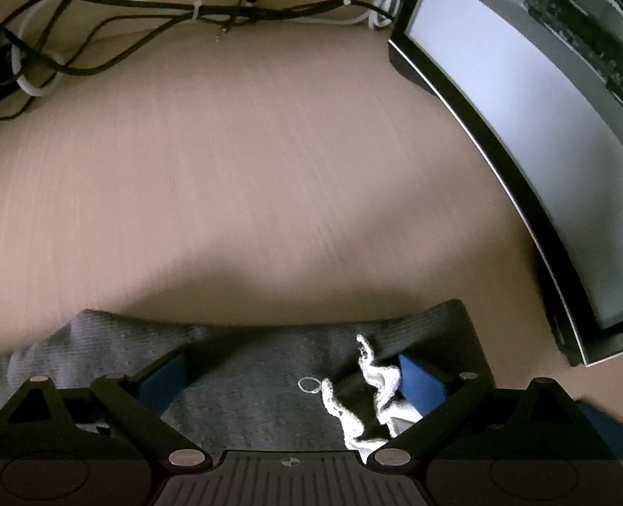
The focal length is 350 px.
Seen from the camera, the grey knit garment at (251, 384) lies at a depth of 144 mm.
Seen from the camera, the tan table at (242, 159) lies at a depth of 226 mm.
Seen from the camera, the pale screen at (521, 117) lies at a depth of 222 mm.
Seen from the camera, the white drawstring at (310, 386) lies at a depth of 147 mm.
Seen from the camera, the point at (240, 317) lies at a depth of 177 mm.
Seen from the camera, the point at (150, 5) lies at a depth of 218 mm.
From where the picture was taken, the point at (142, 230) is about 187 mm away.
